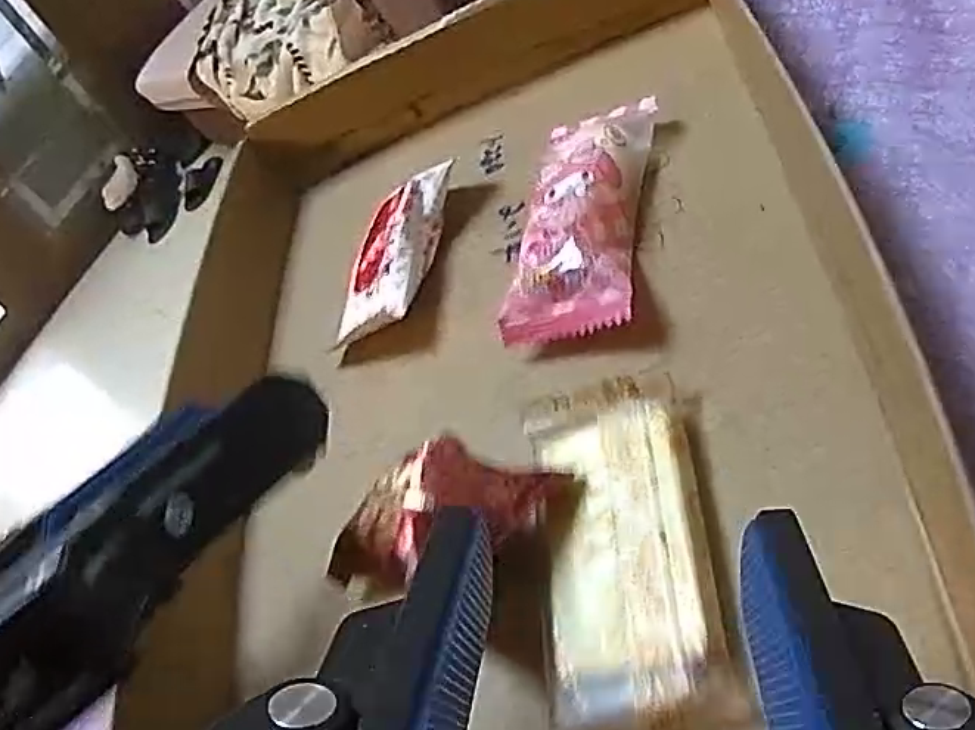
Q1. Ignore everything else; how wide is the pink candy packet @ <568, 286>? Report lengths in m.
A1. About 0.031 m, judging by the image.

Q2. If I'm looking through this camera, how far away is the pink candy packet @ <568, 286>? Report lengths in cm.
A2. About 24.1 cm from the camera.

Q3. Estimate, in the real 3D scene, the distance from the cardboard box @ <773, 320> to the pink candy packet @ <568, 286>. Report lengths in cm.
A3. 5.5 cm or so.

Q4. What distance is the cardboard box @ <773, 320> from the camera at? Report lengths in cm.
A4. It's 22.9 cm away.

